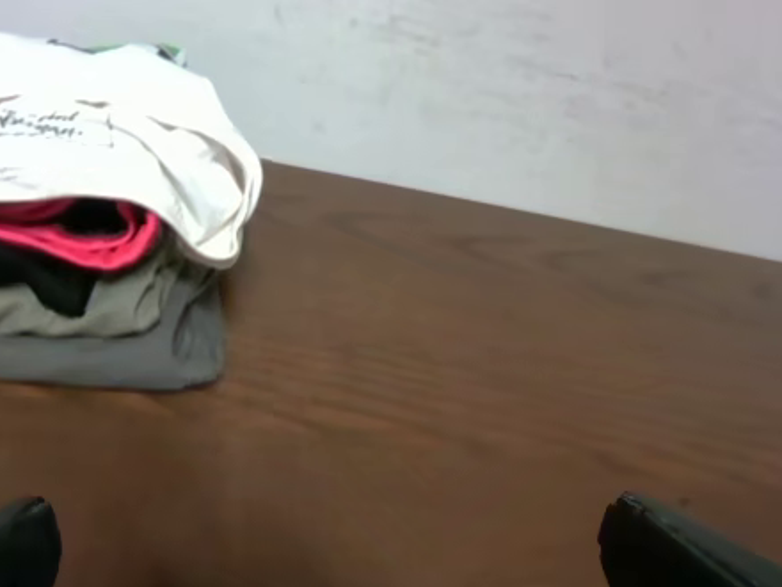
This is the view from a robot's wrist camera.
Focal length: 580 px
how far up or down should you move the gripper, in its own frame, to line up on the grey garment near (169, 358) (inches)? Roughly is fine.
down 3
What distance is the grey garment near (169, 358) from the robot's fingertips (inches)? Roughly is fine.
8
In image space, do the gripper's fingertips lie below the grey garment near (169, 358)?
yes
